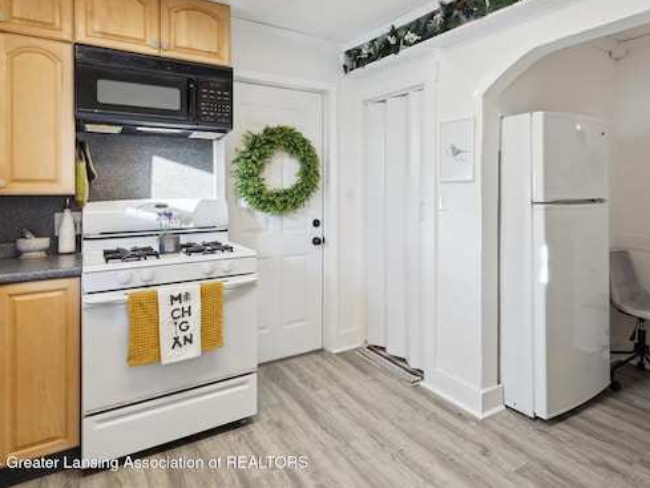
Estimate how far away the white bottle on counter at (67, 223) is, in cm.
247.7
